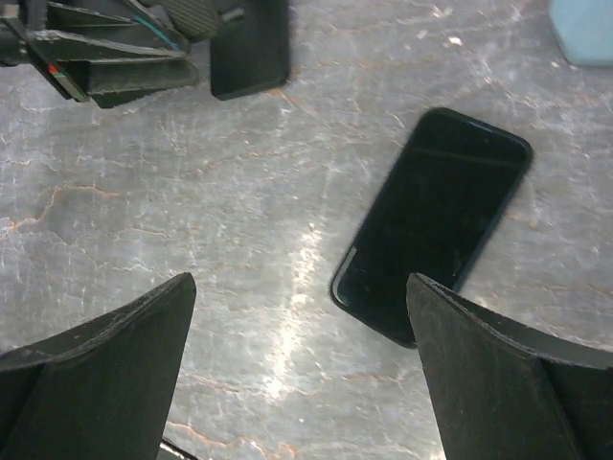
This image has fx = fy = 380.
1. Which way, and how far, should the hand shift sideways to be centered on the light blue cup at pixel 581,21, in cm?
14.6 to the right
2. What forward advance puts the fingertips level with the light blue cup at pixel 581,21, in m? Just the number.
0.124
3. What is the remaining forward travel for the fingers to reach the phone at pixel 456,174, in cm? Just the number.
10.1
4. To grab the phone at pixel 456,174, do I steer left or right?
right
